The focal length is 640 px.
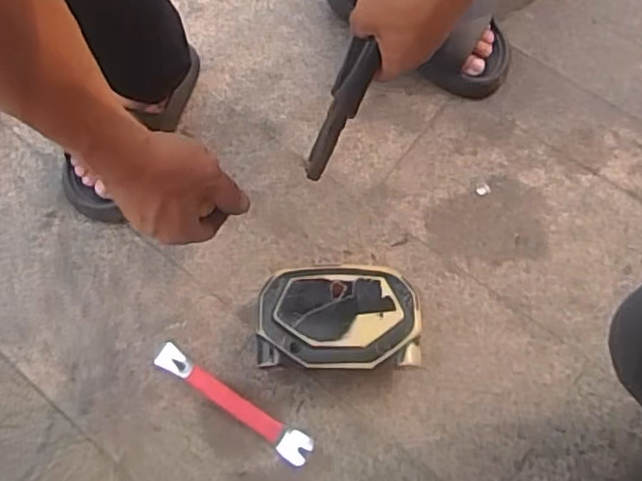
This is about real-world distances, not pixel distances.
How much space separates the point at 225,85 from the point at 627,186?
1.675ft

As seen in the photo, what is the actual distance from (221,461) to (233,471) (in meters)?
0.016

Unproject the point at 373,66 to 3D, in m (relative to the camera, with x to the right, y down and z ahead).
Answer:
(0.040, -0.135, 0.487)

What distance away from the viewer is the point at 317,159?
54.0cm

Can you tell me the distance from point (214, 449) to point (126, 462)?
93 mm

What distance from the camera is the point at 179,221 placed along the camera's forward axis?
0.435m

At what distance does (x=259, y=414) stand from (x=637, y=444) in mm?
390

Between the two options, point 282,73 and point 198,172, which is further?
point 282,73

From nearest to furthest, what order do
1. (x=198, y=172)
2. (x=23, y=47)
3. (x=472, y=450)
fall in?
(x=23, y=47)
(x=198, y=172)
(x=472, y=450)

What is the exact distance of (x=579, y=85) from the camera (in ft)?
2.701

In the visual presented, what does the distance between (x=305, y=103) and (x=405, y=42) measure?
1.267ft

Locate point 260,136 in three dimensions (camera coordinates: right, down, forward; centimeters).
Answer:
(-7.7, -13.2, 79.5)

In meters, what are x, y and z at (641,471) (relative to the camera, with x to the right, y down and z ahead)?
(0.324, 0.233, 0.683)

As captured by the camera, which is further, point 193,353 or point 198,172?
point 193,353

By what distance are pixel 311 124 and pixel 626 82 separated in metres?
0.404

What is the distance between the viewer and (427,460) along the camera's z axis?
68.0 cm

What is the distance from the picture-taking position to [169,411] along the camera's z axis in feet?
2.235

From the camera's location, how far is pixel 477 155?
0.790m

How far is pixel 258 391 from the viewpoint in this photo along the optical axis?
690 millimetres

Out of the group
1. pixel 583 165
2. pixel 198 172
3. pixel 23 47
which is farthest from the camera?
pixel 583 165

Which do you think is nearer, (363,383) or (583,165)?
(363,383)

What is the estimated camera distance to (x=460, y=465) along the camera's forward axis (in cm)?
67.9

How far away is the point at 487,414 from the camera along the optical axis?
2.282ft
